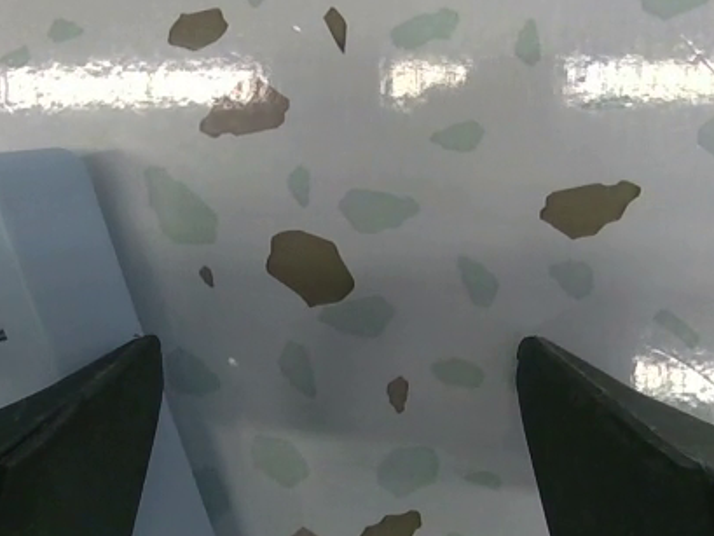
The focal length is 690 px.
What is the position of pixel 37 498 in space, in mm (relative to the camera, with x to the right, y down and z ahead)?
(-43, 31, 91)

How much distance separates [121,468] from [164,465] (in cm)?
3.5

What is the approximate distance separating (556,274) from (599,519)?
6.0 cm

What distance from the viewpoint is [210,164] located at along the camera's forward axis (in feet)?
0.517

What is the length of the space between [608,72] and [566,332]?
5.5 cm

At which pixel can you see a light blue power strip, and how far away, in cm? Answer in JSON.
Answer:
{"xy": [0, 281], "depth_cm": 13.4}

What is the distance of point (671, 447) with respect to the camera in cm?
8.5

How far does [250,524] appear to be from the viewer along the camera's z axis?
17.5 cm

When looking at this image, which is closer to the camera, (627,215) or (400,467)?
(627,215)

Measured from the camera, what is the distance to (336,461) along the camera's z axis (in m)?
0.167

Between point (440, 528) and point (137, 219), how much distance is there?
10.4 cm

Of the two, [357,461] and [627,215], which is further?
[357,461]

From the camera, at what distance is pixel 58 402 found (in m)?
0.103

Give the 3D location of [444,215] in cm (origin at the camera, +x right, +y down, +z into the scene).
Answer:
(1.9, -1.1, 15.0)

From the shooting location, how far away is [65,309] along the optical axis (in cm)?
14.1

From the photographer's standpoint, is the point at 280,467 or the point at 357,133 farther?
the point at 280,467

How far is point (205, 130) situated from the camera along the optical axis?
0.156 metres

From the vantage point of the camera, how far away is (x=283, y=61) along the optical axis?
0.492 feet
